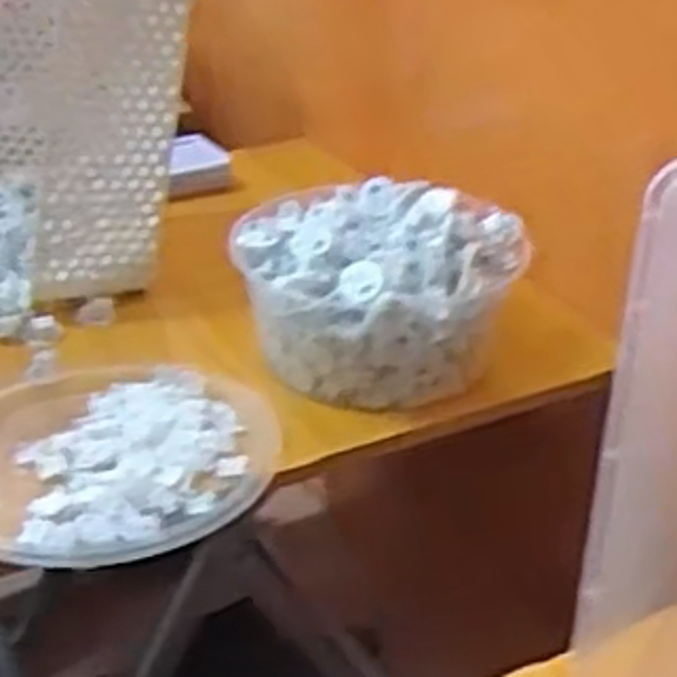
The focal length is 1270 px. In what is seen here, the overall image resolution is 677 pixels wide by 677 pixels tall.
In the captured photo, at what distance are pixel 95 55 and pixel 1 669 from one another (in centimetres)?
62.8

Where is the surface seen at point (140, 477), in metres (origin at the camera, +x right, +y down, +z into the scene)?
(-0.127, 0.089, 0.825)

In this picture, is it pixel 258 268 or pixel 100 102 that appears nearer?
pixel 258 268

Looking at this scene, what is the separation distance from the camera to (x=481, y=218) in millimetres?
964

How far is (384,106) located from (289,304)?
84.8cm

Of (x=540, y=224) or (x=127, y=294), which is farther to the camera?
(x=540, y=224)

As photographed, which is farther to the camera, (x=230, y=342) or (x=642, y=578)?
(x=230, y=342)

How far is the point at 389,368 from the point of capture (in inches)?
35.84

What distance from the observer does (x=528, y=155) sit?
1.54 m

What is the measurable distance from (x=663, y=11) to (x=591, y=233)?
40.2 cm

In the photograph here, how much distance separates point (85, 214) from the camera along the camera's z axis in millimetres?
1012

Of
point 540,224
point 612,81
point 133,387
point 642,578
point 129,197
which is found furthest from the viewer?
point 540,224

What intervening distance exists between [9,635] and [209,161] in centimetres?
52.3

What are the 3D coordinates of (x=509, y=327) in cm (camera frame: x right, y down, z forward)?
(13.6, -0.9, 100.7)

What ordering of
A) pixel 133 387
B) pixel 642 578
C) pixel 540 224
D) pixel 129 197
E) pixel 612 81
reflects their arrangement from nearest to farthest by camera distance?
pixel 642 578, pixel 133 387, pixel 129 197, pixel 612 81, pixel 540 224

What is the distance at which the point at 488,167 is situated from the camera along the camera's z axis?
1626mm

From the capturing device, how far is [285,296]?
885 mm

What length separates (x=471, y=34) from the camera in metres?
1.47

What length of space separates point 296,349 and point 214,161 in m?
0.43

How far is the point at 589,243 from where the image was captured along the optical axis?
1.54 m

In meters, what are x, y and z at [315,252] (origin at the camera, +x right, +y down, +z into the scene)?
(-0.017, -0.063, 0.921)

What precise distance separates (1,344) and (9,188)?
0.673 feet

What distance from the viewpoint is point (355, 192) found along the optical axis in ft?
3.27
